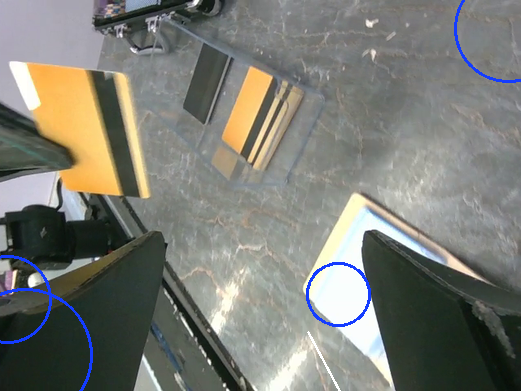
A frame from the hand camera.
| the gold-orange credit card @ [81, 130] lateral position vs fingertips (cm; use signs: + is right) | -9.9 |
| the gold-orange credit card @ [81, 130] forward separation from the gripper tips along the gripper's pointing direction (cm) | 6.7 |
